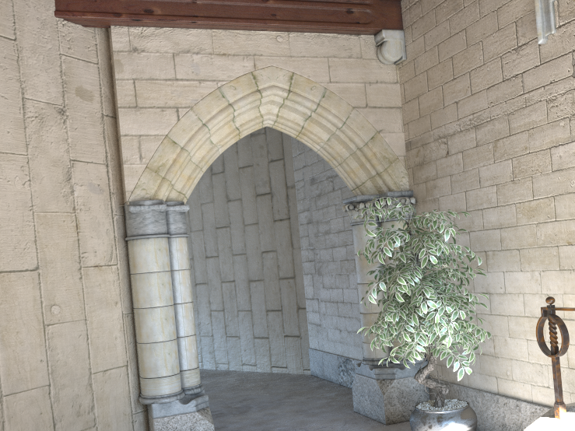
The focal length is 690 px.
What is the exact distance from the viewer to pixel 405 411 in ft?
16.6

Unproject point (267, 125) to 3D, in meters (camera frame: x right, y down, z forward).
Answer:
(-0.15, -0.67, 5.23)

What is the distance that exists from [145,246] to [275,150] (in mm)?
3561

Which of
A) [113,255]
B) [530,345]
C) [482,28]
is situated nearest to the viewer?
[530,345]

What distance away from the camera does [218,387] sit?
735cm

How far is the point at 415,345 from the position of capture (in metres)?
3.83

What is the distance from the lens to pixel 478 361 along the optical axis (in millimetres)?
4550

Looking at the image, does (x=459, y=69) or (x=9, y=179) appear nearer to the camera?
(x=9, y=179)

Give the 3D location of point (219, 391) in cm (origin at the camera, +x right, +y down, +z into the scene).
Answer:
(-71, 183, 707)

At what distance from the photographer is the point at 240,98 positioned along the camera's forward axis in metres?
4.94

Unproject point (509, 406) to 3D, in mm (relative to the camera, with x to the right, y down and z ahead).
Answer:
(1393, 1198, 4219)

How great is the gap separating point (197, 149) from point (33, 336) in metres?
1.69

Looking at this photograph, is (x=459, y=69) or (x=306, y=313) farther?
(x=306, y=313)

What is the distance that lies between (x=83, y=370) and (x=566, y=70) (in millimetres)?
3310

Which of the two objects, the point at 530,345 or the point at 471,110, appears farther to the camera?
the point at 471,110

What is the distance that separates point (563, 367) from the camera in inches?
148

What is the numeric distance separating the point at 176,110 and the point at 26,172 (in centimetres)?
112

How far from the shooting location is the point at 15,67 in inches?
163

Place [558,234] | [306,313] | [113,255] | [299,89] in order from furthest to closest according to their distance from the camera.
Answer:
[306,313] > [299,89] > [113,255] > [558,234]

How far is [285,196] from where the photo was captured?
7.81 metres

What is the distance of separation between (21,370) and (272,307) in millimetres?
4294

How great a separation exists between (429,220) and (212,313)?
515 centimetres

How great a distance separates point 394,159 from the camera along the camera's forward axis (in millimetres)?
5295
